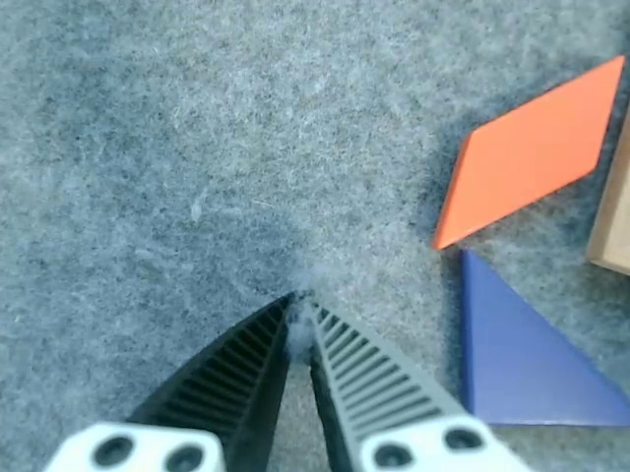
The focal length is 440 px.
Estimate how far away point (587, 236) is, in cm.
12.8
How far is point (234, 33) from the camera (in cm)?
14.0
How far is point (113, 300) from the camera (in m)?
0.136
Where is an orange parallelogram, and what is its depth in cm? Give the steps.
Position in the image: (543, 145)
Edge pixels: (508, 112), (549, 191)
Size in pixels = sqrt((549 - 508)^2 + (191 - 112)^2) = 89 px
True size: about 2.4 cm
Distance from the camera = focal length * true size / size in pixels = 440 * 2.4 / 89 = 11.9 cm
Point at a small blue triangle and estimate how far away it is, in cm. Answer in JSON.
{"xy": [526, 376], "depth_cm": 11.7}
